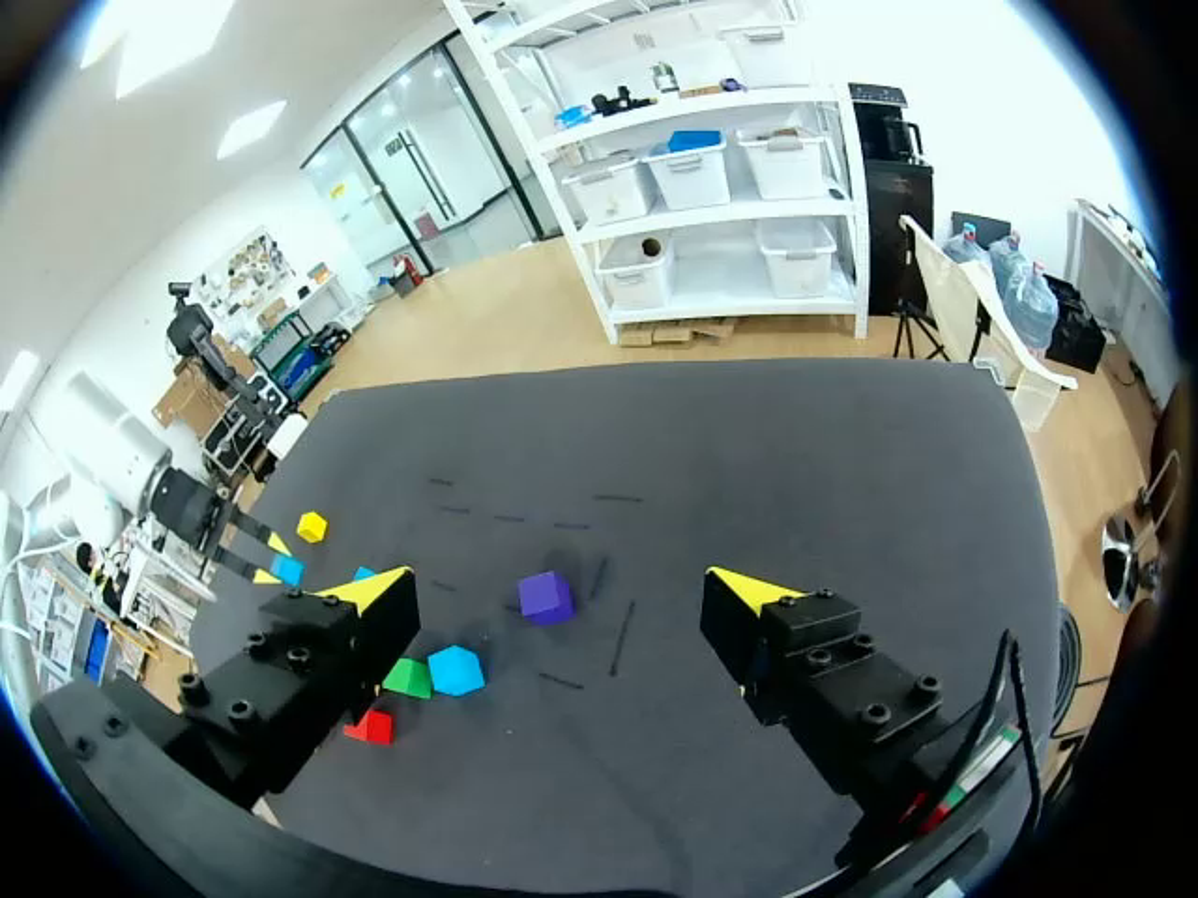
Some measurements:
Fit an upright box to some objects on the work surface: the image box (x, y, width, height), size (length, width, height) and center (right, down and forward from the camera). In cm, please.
purple cube: [519, 571, 56, 54]; [3.5, 3.3, 3.0]; [-3.5, 11.6, 27.9] cm

